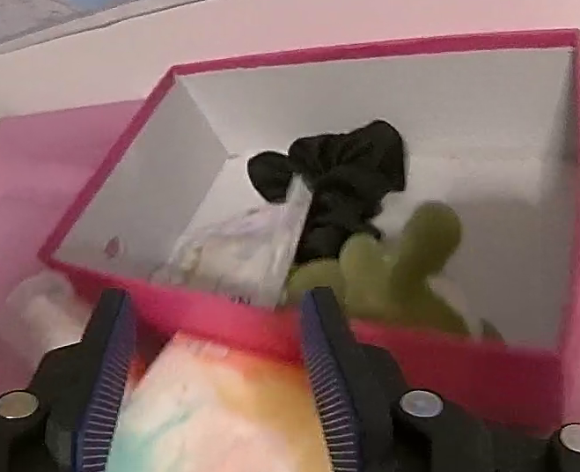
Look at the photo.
farther from camera (pixel [195, 321] vs the pastel-printed pack at [243, 451]) - pixel [195, 321]
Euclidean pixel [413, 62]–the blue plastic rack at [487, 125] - not in this picture
3D dist pixel [226, 342] to the black scrunchie at [344, 173] - 10.9 cm
